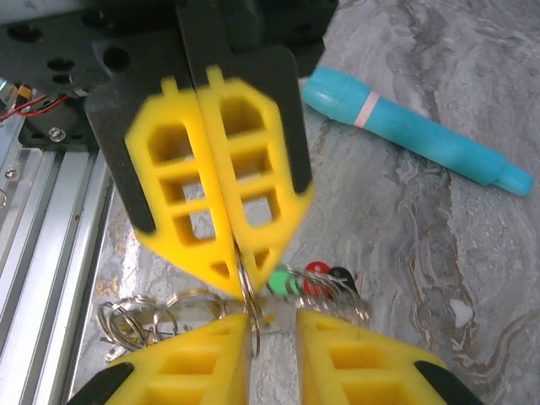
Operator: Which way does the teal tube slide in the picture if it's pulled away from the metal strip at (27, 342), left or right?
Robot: Right
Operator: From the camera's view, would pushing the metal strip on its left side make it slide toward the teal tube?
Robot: Yes
